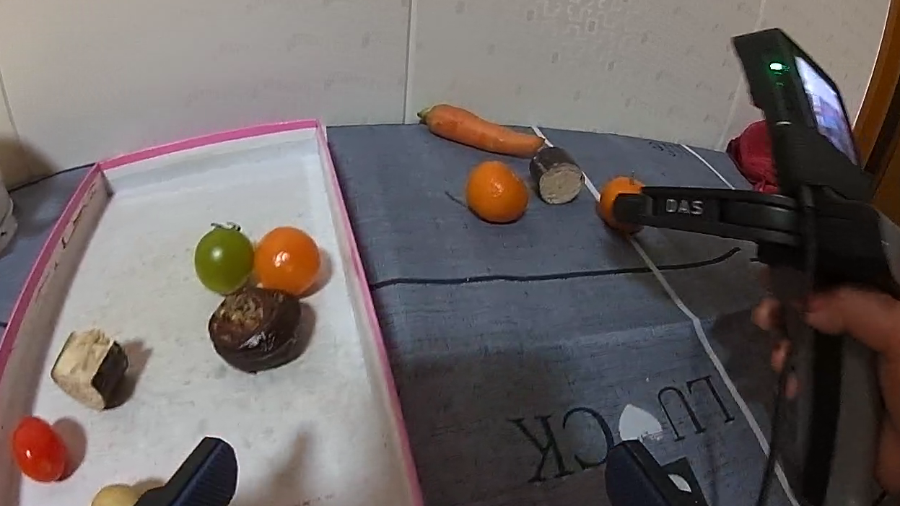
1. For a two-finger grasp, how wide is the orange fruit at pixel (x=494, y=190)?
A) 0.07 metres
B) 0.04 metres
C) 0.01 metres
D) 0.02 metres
B)
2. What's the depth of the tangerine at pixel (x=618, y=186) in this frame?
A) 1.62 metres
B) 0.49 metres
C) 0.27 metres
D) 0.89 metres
C)
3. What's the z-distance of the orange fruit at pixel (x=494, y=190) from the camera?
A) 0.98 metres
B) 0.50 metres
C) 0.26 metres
C)
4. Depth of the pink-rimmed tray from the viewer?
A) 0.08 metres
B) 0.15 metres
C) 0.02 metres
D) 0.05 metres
B)
